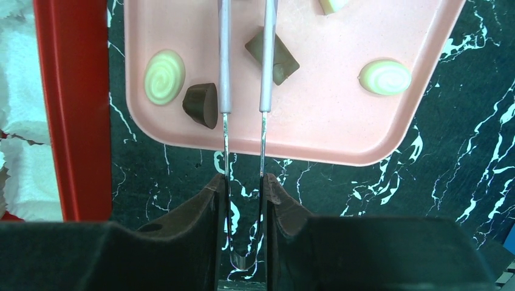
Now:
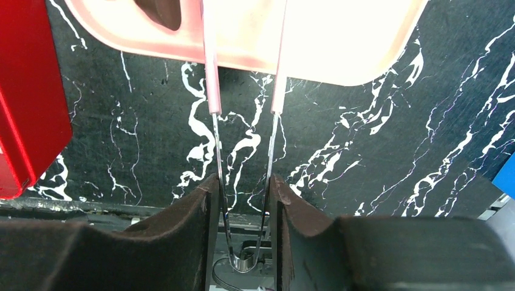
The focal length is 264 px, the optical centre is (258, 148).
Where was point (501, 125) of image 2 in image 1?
[502, 193]
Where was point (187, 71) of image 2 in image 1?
[219, 156]
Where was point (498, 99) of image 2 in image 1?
[494, 171]
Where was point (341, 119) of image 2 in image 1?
[354, 192]
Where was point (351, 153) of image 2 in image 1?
hidden
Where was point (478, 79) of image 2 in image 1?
[472, 155]
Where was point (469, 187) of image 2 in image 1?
[482, 250]
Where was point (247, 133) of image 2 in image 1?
hidden
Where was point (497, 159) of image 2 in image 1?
[503, 224]
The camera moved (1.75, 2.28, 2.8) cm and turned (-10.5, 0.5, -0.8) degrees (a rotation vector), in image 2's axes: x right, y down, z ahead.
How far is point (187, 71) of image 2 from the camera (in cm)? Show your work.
Match in image 1: (219, 156)
Lens distortion: small
With the camera's turn undone = (219, 156) rotated by (10.5, -0.5, 0.8) degrees = (216, 107)
Parallax in y = 107 − 71 = 36 px
Pixels from centre = 107 − 148 = -41 px
Depth = (focal length × move down − pixels from centre × move ahead) / parallax = (264 × 2.28 − (-41) × 2.8) / 36 = (601.92 − (-114.8)) / 36 = 716.72 / 36 = 19.9 cm
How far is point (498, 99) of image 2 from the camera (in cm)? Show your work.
Match in image 1: (494, 171)
Lens distortion: small
With the camera's turn undone = (494, 171) rotated by (10.5, -0.5, 0.8) degrees = (490, 126)
Parallax in y = 126 − 99 = 27 px
Pixels from centre = 126 − 148 = -22 px
Depth = (focal length × move down − pixels from centre × move ahead) / parallax = (264 × 2.28 − (-22) × 2.8) / 27 = (601.92 − (-61.6)) / 27 = 663.52 / 27 = 24.6 cm
